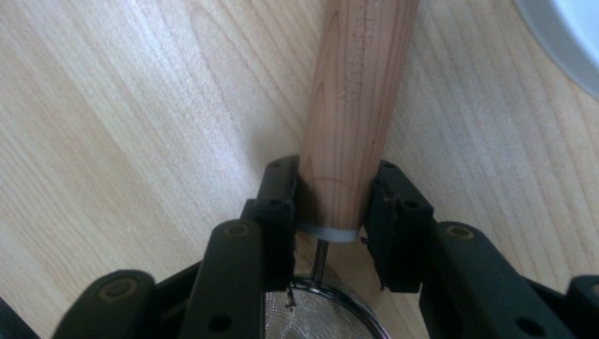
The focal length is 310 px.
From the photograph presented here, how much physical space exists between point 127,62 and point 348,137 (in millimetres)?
80

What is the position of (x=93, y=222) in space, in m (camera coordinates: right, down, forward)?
(-0.081, 0.021, 0.120)

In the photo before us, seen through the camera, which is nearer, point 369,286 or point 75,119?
point 75,119

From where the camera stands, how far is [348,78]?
76 millimetres

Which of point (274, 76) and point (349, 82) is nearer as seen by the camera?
point (349, 82)

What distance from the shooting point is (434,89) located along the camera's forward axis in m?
0.107

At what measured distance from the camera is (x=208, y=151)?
11.2cm

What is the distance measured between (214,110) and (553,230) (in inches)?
5.53

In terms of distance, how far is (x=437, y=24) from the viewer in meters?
0.101

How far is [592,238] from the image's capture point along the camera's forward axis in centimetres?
12.3

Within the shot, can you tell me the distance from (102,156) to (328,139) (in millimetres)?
86

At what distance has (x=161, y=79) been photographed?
105 mm

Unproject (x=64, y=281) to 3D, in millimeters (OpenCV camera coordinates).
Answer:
(-99, 47, 128)

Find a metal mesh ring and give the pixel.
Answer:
[325,312]

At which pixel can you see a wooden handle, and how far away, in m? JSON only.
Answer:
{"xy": [356, 92], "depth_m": 0.076}

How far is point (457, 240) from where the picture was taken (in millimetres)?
66

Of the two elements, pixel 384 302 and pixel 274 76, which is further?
pixel 384 302

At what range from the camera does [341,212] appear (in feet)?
0.281

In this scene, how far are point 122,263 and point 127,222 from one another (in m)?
0.019
